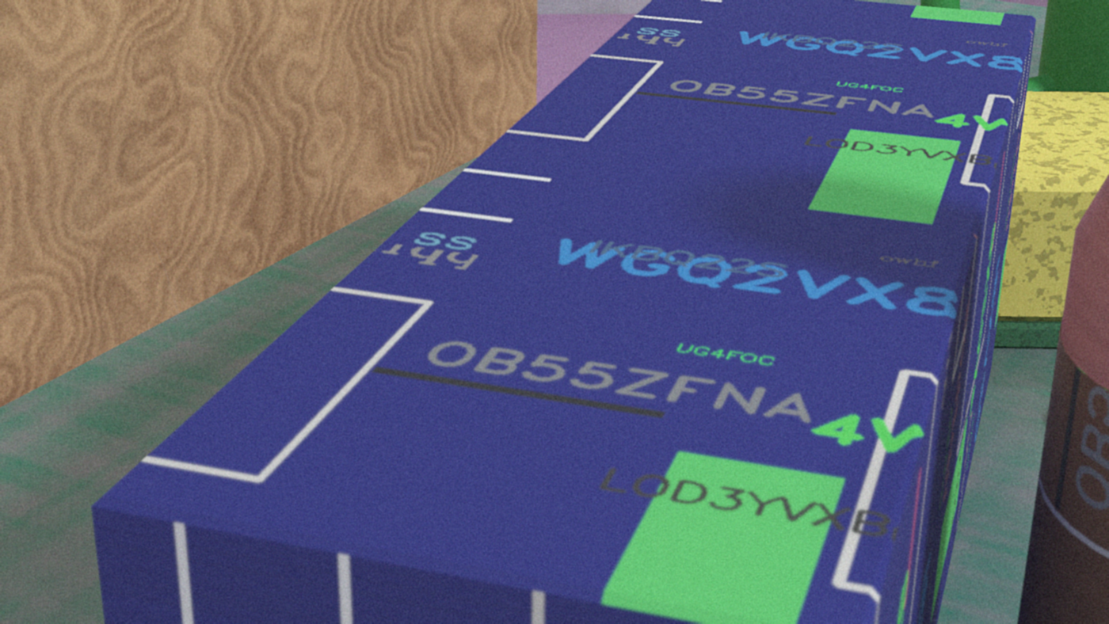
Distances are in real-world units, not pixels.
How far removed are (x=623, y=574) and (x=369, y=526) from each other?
0.079ft

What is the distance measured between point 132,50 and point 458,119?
0.656 ft

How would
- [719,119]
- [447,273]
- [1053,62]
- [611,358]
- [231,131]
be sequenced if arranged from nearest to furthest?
[611,358]
[447,273]
[719,119]
[1053,62]
[231,131]

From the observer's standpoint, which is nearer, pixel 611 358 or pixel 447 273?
pixel 611 358

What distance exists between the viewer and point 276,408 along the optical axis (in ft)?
0.58

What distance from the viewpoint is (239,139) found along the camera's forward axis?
0.60 meters

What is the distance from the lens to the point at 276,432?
0.17 m

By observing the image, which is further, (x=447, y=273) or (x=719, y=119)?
(x=719, y=119)

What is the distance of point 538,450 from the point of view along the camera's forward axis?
17.0 cm

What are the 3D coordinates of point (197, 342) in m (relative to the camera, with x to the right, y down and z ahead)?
(-0.075, 0.006, 0.366)

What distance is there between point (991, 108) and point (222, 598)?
0.16 meters

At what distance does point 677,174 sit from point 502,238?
0.03 meters

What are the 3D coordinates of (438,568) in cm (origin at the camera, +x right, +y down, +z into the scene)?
(-1.0, 2.2, 15.2)

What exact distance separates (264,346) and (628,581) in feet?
0.74

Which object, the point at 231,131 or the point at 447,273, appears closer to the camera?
the point at 447,273

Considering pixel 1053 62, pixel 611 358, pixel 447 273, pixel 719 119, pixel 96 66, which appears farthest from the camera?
pixel 96 66

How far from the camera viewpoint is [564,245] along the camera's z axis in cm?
21.9

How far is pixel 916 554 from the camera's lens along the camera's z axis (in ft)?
0.64

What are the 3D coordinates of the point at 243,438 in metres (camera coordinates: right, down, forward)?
(-0.031, 0.013, 0.172)

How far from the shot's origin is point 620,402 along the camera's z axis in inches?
7.08

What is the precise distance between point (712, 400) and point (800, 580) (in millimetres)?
34

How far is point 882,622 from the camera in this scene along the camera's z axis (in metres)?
0.16

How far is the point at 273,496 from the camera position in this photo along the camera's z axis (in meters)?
0.16
